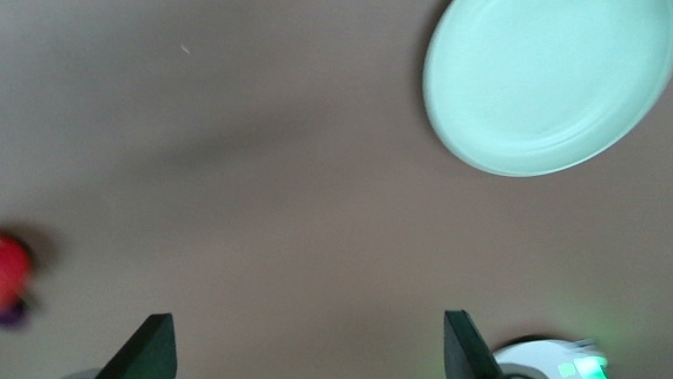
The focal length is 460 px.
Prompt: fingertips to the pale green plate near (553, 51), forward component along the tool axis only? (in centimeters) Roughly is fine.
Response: 27

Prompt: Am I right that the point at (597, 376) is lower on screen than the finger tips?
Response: yes

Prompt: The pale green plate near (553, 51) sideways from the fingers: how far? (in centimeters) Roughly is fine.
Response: right: 21

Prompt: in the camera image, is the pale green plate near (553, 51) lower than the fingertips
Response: no

